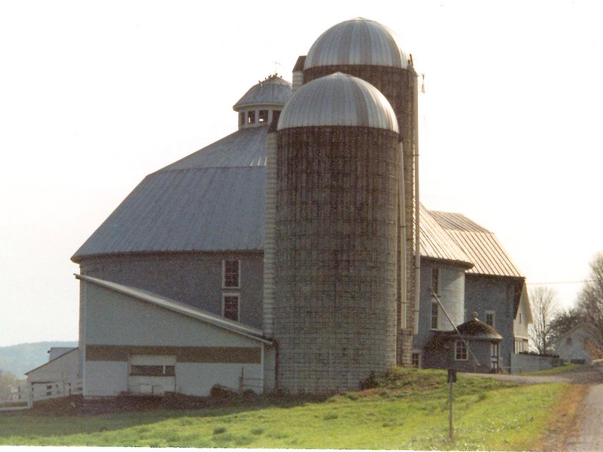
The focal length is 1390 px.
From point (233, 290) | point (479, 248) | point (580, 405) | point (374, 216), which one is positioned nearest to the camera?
point (580, 405)

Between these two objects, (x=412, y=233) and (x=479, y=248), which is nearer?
(x=412, y=233)

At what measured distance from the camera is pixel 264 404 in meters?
47.4

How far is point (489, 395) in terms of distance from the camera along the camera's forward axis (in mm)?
44009

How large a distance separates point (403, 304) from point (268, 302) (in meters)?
5.82

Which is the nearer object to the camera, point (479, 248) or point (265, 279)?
point (265, 279)

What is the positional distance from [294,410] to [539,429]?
12904mm

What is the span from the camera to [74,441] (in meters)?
38.8

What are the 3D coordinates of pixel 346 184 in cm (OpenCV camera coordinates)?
(164, -150, 5036)

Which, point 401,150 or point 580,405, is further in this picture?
point 401,150

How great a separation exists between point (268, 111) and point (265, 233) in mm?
19099

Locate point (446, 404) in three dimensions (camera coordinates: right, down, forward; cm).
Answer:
(449, 554, 4305)

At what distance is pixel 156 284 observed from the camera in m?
61.7

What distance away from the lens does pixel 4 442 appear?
3795cm

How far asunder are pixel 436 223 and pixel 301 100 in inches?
769

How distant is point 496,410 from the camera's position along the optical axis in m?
39.3

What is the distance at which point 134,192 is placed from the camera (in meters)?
68.6

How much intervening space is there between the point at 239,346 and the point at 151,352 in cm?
321

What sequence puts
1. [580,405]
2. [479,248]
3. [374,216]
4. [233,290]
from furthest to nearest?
[479,248] → [233,290] → [374,216] → [580,405]

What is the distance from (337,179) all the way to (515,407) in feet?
45.4

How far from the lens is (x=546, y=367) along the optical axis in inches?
2865

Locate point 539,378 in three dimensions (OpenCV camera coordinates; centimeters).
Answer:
(860, 552, 5008)

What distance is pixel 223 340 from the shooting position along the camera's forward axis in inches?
1999
